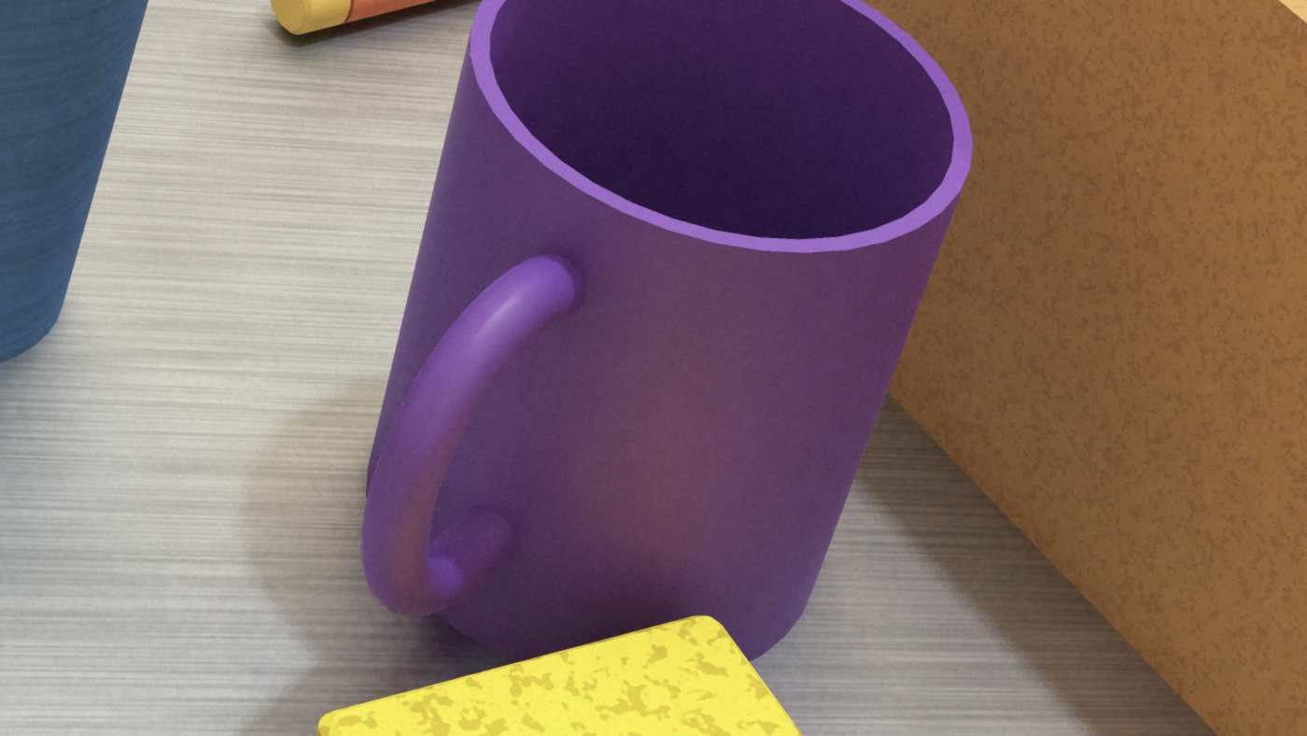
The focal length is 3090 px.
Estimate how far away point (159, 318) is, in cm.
54.5
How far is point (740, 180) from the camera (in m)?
0.528
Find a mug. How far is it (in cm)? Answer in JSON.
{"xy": [652, 326], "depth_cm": 45.5}
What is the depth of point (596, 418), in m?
0.467
